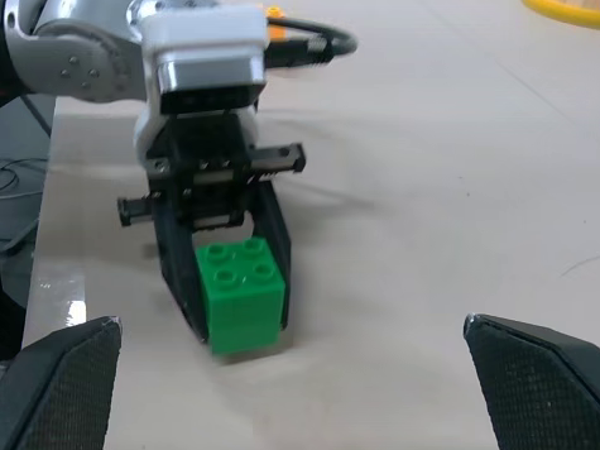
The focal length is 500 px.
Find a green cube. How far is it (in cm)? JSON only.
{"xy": [243, 279], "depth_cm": 19.6}
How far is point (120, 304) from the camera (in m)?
0.249
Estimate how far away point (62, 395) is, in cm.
7.1
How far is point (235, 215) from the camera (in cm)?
24.6
